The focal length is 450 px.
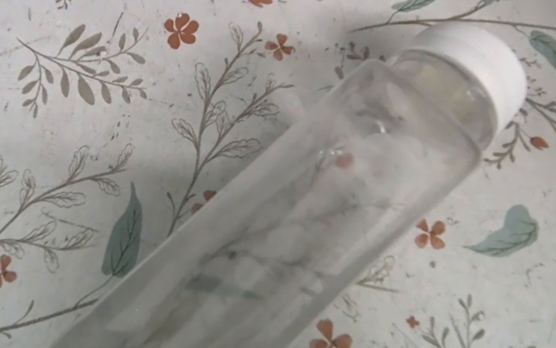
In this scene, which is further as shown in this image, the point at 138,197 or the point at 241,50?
the point at 241,50

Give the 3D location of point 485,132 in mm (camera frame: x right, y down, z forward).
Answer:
(60, -12, 157)

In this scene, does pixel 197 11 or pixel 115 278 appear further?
pixel 197 11

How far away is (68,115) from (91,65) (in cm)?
2.4

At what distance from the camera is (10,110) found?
0.589 ft

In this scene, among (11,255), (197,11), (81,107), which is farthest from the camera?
(197,11)

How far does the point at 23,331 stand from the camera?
0.159 metres

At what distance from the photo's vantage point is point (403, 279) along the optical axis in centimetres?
18.6

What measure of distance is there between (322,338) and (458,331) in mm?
47

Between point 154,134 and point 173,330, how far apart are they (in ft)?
0.324

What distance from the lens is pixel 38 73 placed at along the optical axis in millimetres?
186

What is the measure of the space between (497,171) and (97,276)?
0.528ft

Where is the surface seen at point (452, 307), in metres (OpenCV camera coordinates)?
(0.059, 0.044, 0.186)

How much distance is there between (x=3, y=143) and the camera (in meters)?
0.175

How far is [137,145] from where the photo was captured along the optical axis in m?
0.184

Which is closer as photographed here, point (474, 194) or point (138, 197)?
point (138, 197)

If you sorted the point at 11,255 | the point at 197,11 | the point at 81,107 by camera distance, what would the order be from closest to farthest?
the point at 11,255, the point at 81,107, the point at 197,11

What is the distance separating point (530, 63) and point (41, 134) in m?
0.210

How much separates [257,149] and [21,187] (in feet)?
0.329

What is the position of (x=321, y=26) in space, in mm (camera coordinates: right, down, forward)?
(17, -62, 211)

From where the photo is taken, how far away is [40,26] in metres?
0.192

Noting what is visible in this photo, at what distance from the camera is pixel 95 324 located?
0.105m

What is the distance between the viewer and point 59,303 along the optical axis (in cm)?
16.3
